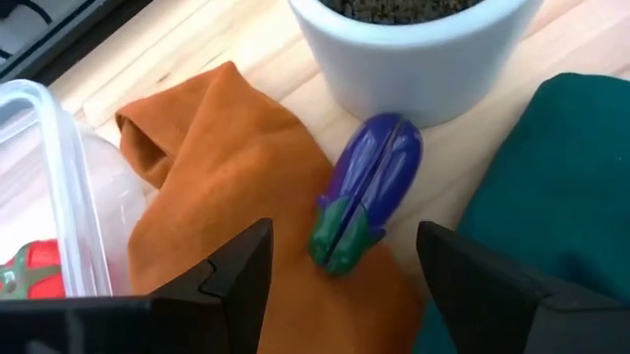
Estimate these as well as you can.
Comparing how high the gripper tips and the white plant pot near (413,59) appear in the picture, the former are lower.
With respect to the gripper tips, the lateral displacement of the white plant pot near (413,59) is 23 mm to the right.
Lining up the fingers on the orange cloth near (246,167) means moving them 38 mm to the left and 13 mm up.
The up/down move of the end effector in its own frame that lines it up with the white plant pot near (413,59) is 56 mm up.
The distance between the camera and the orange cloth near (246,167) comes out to 134 mm.
